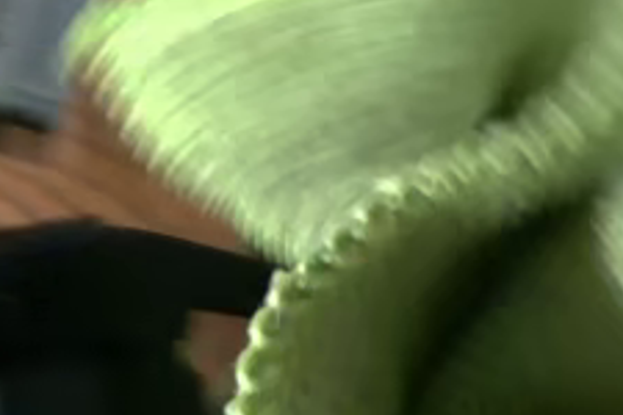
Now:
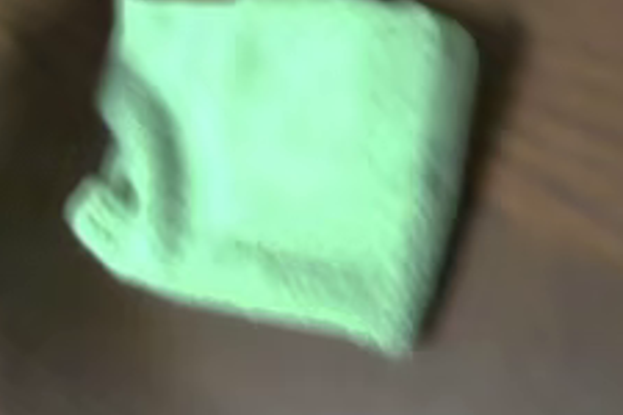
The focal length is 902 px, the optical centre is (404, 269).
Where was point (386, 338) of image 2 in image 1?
out of view
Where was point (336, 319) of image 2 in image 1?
out of view
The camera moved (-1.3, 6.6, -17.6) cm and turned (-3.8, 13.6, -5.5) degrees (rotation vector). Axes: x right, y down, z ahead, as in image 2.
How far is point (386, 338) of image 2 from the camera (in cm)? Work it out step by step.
In image 1: out of view, so can't triangulate
Depth ≈ 32.8 cm
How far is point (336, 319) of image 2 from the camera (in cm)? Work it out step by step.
In image 1: out of view, so can't triangulate
Depth ≈ 33.6 cm
